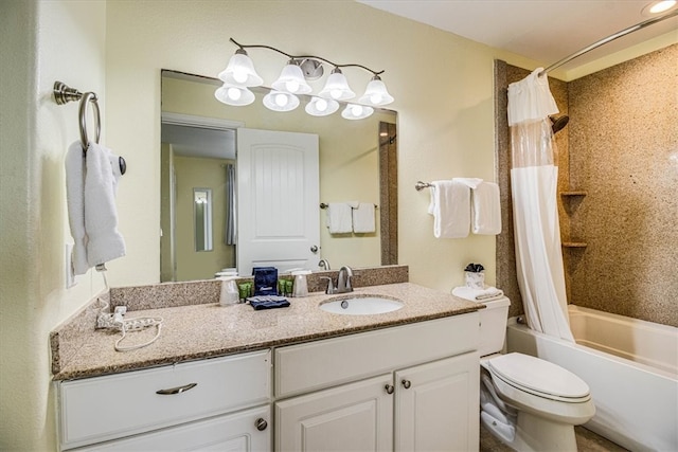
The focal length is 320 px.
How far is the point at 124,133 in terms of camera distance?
1.31 metres

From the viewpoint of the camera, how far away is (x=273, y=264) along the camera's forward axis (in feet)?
5.22

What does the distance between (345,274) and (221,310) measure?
616 millimetres

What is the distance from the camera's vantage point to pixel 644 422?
1616 mm

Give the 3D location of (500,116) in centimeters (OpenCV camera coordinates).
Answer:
(115, -78, 225)

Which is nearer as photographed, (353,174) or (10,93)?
(10,93)

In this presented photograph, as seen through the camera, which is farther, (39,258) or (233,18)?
(233,18)

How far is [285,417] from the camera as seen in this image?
3.26 ft

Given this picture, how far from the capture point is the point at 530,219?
2.14 m

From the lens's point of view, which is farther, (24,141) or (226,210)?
(226,210)

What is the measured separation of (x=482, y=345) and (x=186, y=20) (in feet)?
7.40

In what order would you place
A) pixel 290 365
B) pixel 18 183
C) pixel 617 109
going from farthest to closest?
pixel 617 109, pixel 290 365, pixel 18 183

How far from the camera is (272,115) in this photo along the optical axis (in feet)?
5.24

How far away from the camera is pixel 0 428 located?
72cm

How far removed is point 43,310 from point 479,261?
2203 millimetres

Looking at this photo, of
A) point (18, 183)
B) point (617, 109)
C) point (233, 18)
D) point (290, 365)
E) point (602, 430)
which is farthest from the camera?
point (617, 109)

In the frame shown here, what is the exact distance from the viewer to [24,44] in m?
0.73

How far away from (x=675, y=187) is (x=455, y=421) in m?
2.13

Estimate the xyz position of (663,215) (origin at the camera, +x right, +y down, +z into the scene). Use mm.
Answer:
(2157, -70, 2098)

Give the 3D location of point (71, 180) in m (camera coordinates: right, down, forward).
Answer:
(-0.70, -0.12, 0.83)

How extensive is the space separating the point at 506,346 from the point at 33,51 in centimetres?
278

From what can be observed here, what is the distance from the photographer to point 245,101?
4.98 ft

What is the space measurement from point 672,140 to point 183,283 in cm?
304
